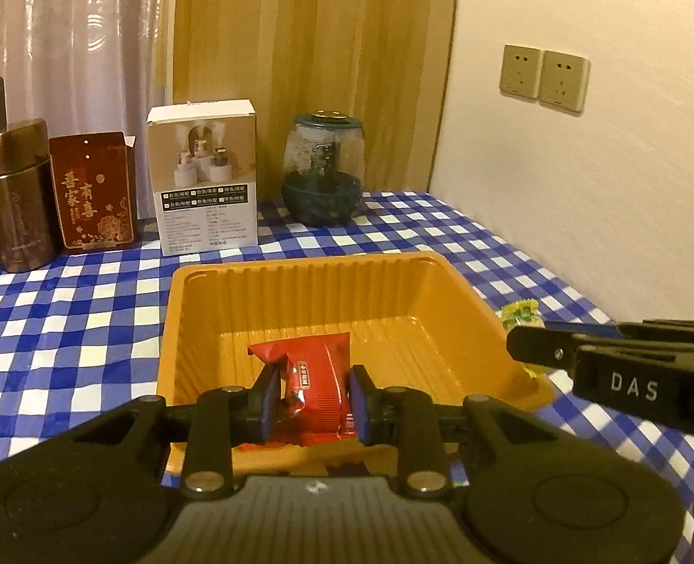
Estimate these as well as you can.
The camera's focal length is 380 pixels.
Question: Please report the distance between the lens and the red snack packet located at column 314, row 391. No need to be exact. Reply in plain English.
Answer: 142 millimeters from the camera.

Question: Estimate how far from the lens the dark red box located at column 93, row 191 is. No need to be exact. Reply in plain English.
Answer: Depth: 397 millimeters.

Question: Less than 700 millimeters from the camera: is that where the brown flask located at column 17, row 194 is? Reply YES or NO.
Answer: YES

Question: Tell me how far it is between the red snack packet located at column 314, row 391 and the orange plastic tray located at column 205, row 285. No need to be exact. Reply in plain English.
Answer: 228 millimeters

Question: How far back from the lens is the surface at column 295, row 87? No need to be exact. Reply in plain English.
Answer: About 551 millimeters from the camera.

Question: Which sits further from the lens, the surface at column 202, row 104 or the orange plastic tray located at column 205, row 285? Reply in plain English.
Answer: The surface at column 202, row 104 is farther.

Question: Which is farther out, the candy packet located at column 521, row 313 or the white carton located at column 205, row 181? Reply in plain English.
Answer: It's the white carton.

Question: Could you tell me how far apart the dark red box located at column 93, row 191 and the candy packet located at column 521, row 313 really are? No need to be exact. Reply in plain English.
Answer: I'd say 487 millimeters.

